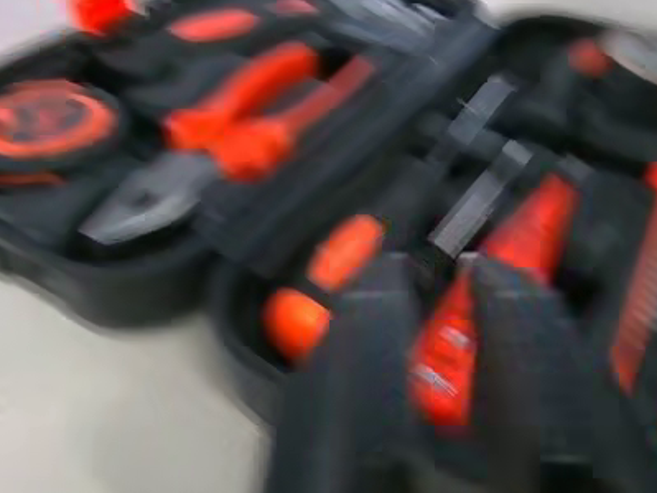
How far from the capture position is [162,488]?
0.16 m

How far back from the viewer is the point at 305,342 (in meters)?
0.16

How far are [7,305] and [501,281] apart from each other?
6.73 inches

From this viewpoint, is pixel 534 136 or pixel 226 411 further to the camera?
pixel 534 136

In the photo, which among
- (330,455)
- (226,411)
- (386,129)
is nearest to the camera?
(330,455)

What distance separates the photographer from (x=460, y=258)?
0.633 feet

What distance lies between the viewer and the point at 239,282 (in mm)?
176

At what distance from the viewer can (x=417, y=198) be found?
0.21m

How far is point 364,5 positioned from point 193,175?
0.16 meters

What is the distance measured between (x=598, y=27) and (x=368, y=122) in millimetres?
136

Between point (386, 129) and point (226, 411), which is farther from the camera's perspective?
point (386, 129)

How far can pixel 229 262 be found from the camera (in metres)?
0.18

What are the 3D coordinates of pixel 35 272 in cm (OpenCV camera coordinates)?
(-8.5, 0.8, 19.8)

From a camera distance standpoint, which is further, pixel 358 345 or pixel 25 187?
pixel 25 187

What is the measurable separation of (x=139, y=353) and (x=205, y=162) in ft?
0.22

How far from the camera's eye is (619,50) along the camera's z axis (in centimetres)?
26.2

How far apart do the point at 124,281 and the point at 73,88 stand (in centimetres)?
11.5

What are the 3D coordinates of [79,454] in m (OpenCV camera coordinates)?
(-0.062, 0.052, 0.170)

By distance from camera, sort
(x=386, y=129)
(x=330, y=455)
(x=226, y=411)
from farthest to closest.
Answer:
(x=386, y=129) > (x=226, y=411) > (x=330, y=455)

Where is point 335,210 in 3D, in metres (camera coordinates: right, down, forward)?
(0.002, -0.011, 0.201)

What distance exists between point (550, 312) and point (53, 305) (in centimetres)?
17.0

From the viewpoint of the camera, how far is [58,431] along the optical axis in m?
0.18

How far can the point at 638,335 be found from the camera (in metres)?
0.16
